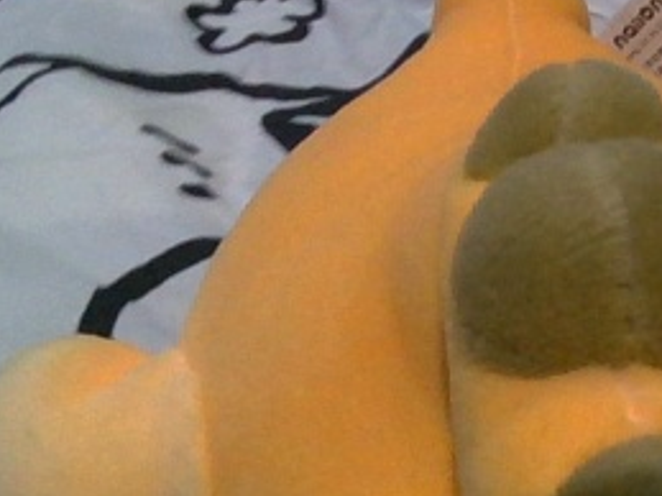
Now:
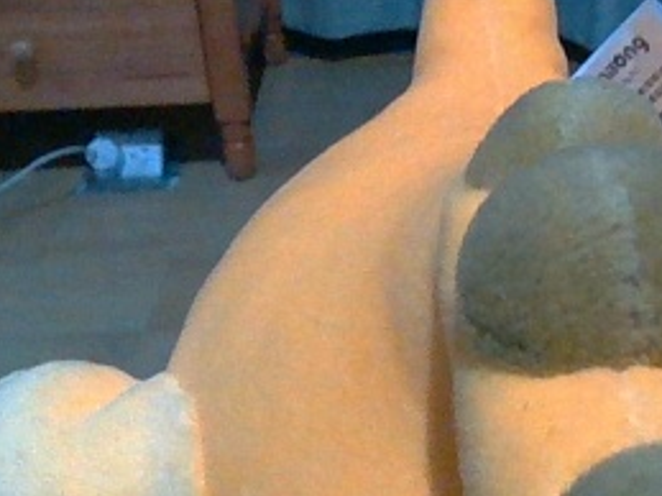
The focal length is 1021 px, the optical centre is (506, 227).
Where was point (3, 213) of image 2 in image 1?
hidden
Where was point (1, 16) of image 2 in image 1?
hidden
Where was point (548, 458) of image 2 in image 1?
moved
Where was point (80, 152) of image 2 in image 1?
hidden
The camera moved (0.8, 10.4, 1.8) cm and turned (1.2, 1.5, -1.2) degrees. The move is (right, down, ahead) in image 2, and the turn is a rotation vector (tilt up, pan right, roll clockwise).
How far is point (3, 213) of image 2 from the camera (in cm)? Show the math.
Same point in image 1: hidden, so can't triangulate
Estimated depth ~ 114.1 cm
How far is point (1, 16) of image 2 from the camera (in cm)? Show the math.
Same point in image 1: hidden, so can't triangulate
Estimated depth ~ 115.0 cm
